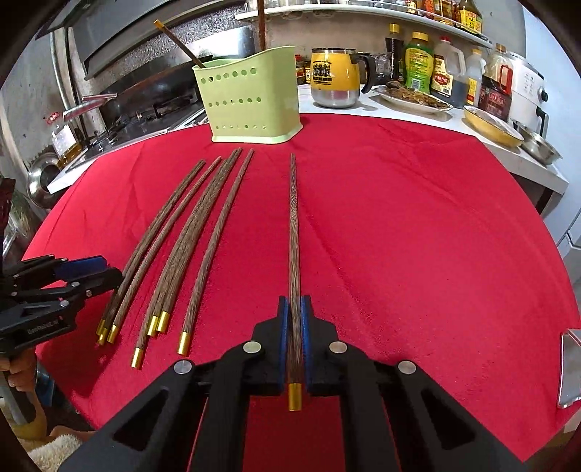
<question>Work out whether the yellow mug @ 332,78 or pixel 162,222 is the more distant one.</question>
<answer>the yellow mug @ 332,78</answer>
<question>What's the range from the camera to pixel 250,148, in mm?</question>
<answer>283 millimetres</answer>
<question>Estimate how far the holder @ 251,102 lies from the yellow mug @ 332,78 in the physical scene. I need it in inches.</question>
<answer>7.9 inches</answer>
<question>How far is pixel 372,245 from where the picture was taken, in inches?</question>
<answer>6.4 inches</answer>
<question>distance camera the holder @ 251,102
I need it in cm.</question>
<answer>24.5 centimetres</answer>
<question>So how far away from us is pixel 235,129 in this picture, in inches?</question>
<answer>11.4 inches</answer>
